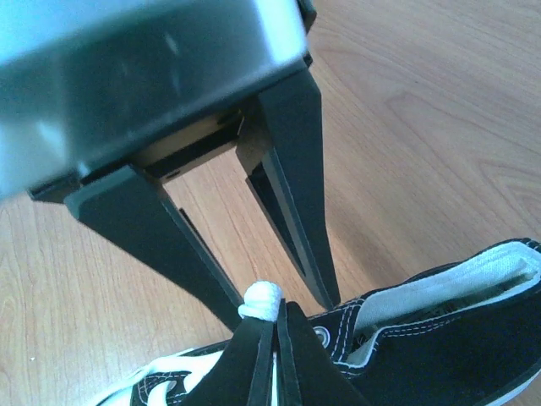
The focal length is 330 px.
From where the fingers are now, what move reaches the shoe @ (450, 336)? Give all three directions. [millimetres] Answer: right by 77 / down by 44 / forward by 35
